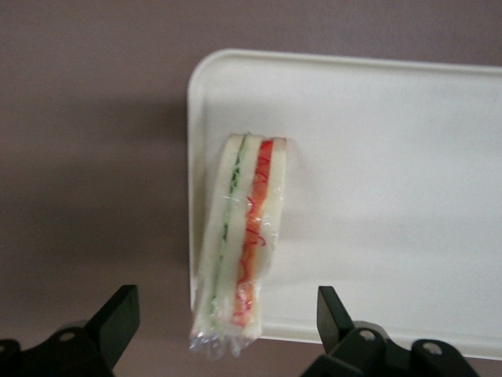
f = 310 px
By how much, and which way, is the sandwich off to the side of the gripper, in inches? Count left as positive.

-0.1

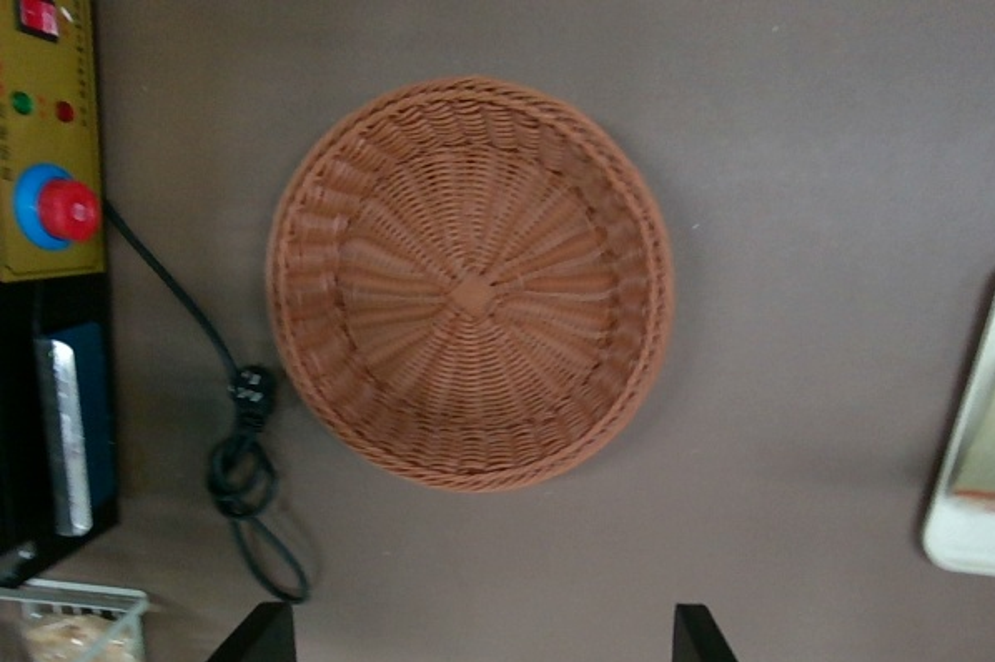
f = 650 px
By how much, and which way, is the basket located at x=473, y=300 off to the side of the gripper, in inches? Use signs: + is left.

1.4

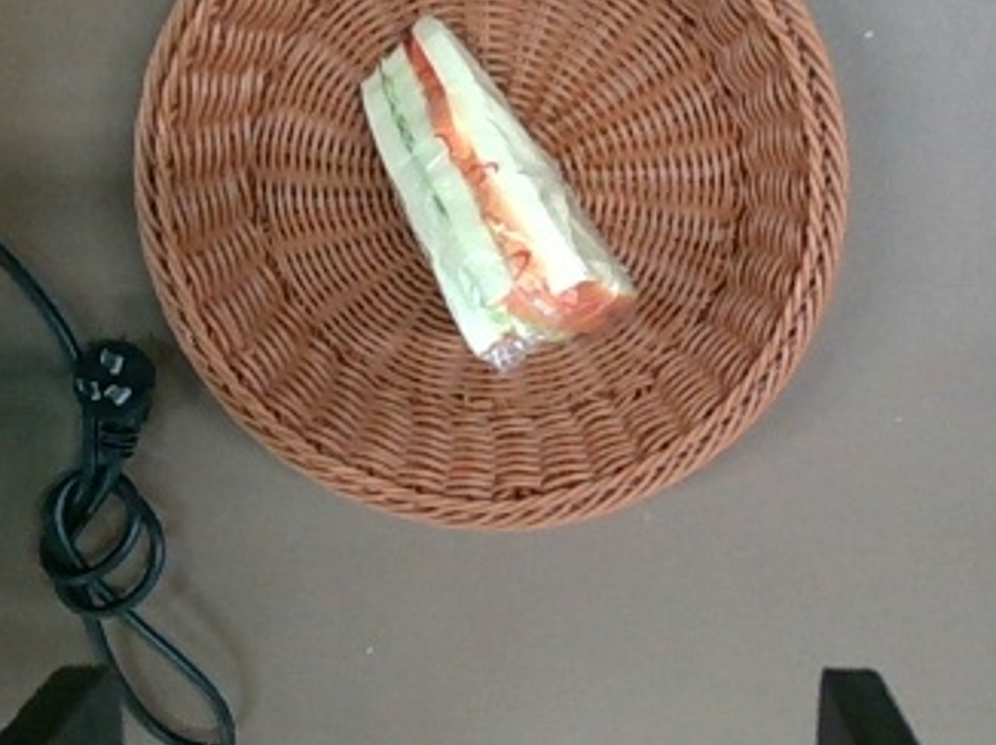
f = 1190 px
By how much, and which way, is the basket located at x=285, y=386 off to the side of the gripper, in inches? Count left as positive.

4.4

